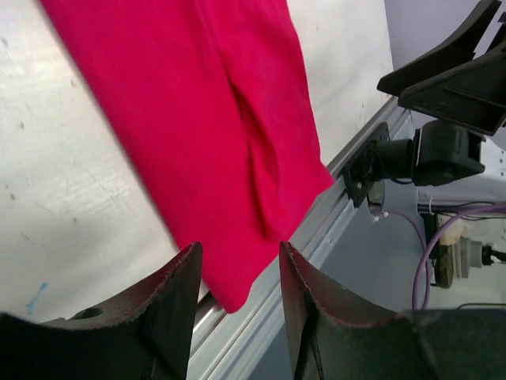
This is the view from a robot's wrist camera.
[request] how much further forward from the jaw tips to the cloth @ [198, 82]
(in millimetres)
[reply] 135 mm.
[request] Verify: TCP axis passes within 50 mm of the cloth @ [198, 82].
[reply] Yes.
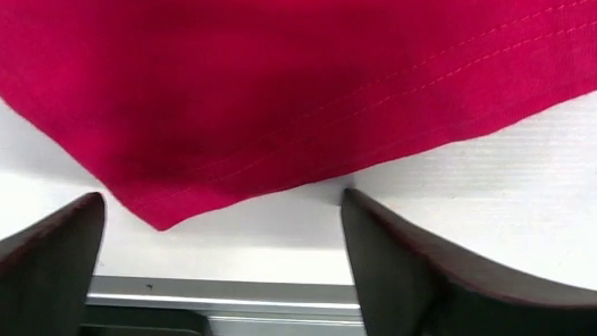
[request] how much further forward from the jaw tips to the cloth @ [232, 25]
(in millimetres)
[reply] 10 mm.
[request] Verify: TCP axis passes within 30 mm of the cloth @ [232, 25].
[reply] No.
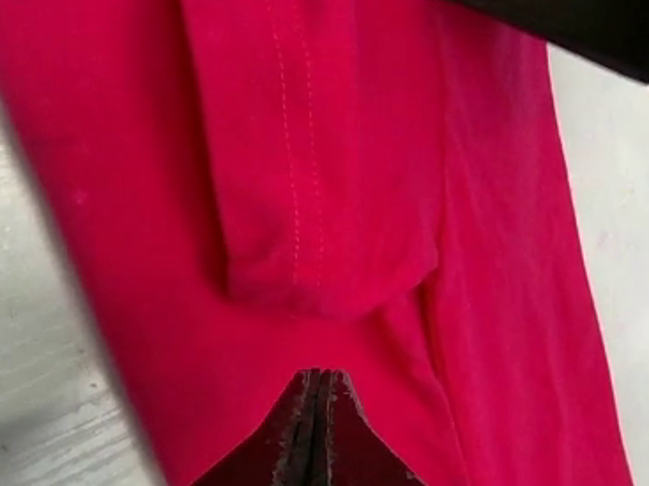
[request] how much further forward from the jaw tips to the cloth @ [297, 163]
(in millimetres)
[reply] 64 mm.
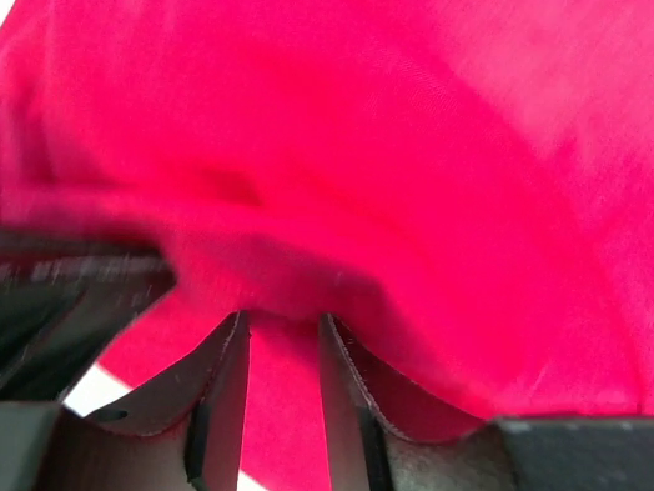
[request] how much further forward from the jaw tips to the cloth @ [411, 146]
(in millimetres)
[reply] 41 mm.
